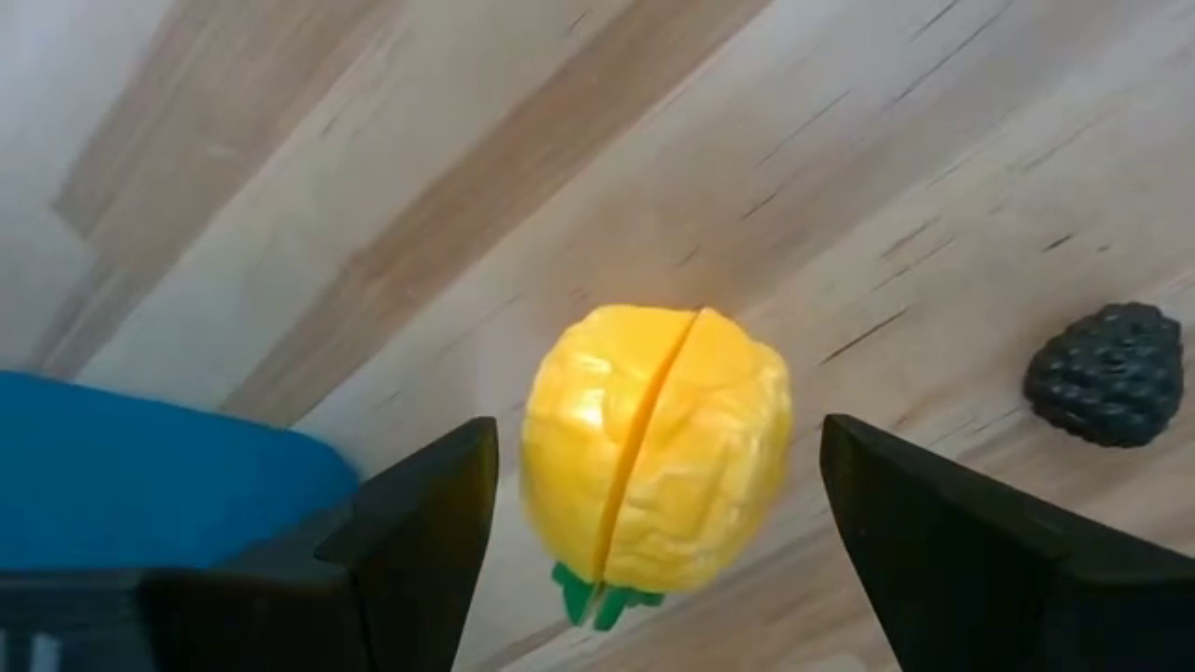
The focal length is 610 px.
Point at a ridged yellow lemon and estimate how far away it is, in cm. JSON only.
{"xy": [652, 463], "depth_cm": 9.1}
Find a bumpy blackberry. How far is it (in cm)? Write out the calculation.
Location: (1106, 374)
Endpoints: (1103, 307), (1103, 445)
Span in pixels = 445 − 307 = 138 px
Physical span ≈ 2.6 cm
Depth = focal length × physical span / span in pixels = 610 × 2.6 / 138 = 11.5 cm
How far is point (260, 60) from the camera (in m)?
0.118
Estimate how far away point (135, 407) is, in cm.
14.2
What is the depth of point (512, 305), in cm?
13.3
